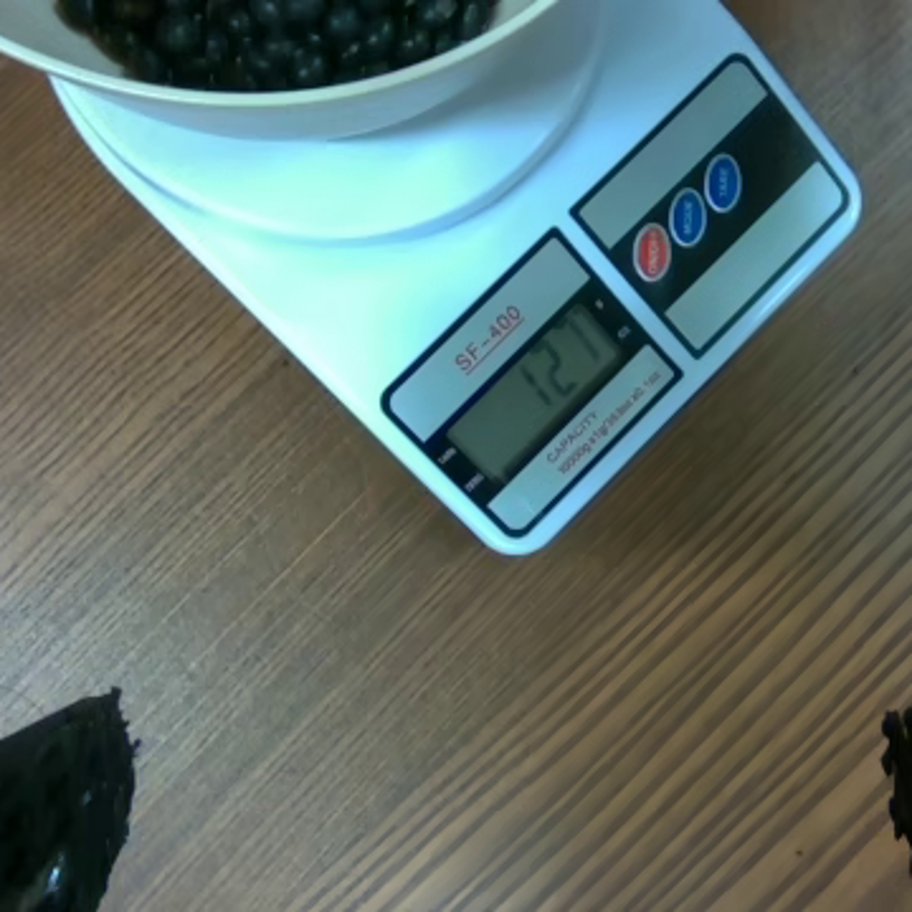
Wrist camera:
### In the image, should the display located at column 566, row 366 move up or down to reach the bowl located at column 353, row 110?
Up.

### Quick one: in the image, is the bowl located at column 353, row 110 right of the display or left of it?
Left.

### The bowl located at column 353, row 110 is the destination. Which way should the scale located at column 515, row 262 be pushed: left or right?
Left.

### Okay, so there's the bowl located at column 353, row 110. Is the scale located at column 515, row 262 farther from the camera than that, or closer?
Farther.

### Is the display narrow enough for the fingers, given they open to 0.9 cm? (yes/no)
No.

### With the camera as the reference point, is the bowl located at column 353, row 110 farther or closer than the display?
Closer.

